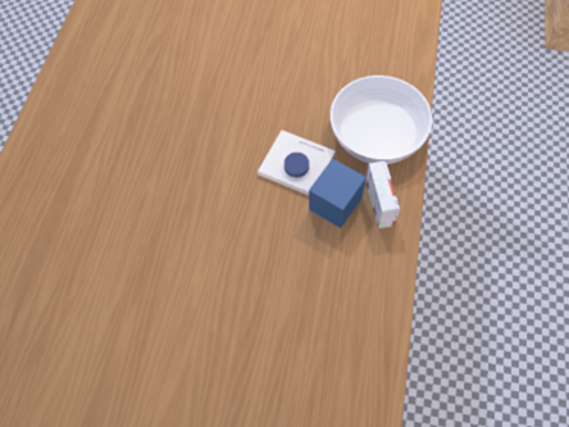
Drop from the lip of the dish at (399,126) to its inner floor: 37 mm
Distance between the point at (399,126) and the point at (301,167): 160 mm
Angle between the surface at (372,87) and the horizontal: 70 degrees
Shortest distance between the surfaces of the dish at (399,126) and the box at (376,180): 9 mm
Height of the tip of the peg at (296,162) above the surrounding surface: 11 mm
